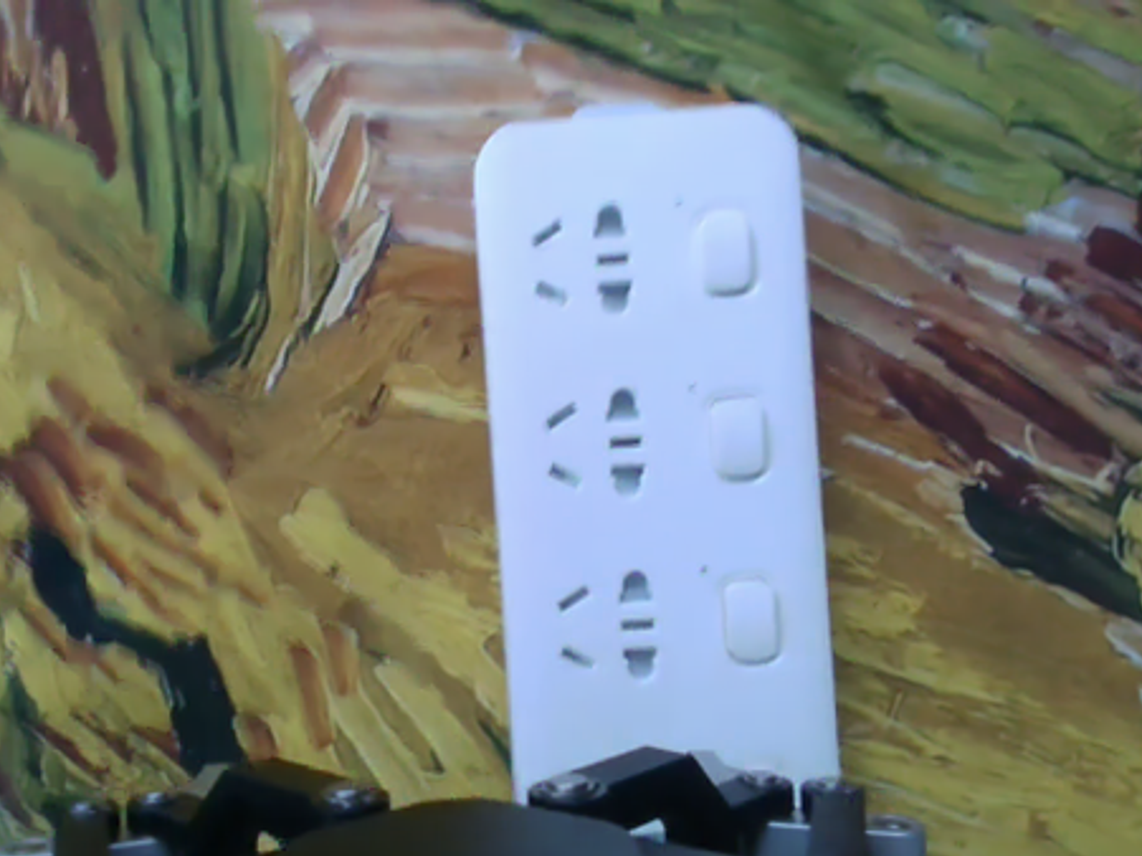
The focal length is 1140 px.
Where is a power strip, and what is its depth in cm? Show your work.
Location: (659, 434)
Endpoints: (491, 461), (817, 439)
Size in pixels = sqrt((817 - 491)^2 + (461 - 439)^2) = 327 px
True size: about 7.3 cm
Distance from the camera = focal length * true size / size in pixels = 1140 * 7.3 / 327 = 25.4 cm
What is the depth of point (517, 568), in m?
0.26
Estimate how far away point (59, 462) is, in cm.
28.4
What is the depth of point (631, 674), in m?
0.26
